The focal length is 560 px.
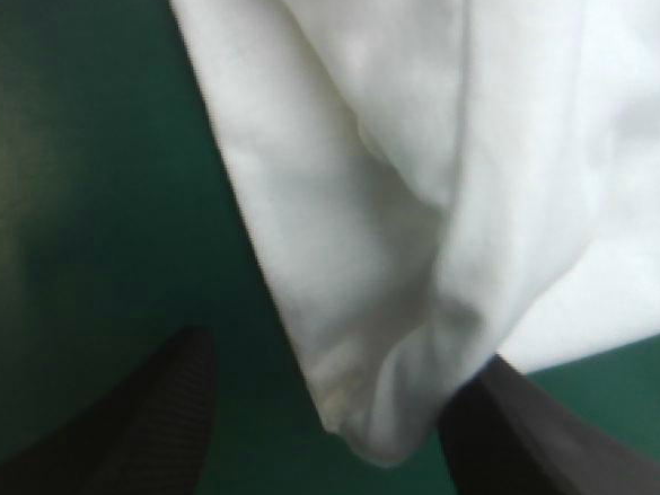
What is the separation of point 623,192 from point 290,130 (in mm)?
81

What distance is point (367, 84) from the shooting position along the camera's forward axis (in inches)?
4.03

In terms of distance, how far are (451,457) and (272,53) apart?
0.283 feet

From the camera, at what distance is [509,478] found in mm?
82

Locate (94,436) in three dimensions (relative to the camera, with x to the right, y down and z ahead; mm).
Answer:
(-32, 25, 77)

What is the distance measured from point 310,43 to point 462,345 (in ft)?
0.210

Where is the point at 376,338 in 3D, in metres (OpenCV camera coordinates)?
(0.011, 0.022, 0.138)

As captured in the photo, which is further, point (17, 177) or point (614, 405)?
point (614, 405)

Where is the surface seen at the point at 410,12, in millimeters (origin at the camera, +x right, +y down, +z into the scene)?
(14, -41, 96)

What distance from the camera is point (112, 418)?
8.1cm

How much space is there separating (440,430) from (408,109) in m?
0.065

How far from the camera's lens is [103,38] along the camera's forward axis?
0.104 m

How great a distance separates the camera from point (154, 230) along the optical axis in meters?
0.120

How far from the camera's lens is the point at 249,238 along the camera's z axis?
125mm

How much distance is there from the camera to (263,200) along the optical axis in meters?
0.121

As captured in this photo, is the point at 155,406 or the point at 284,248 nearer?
the point at 155,406

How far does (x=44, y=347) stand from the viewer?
0.412ft

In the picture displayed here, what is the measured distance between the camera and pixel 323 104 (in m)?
0.115

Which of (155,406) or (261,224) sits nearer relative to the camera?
(155,406)

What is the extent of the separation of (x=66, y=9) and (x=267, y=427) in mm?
105
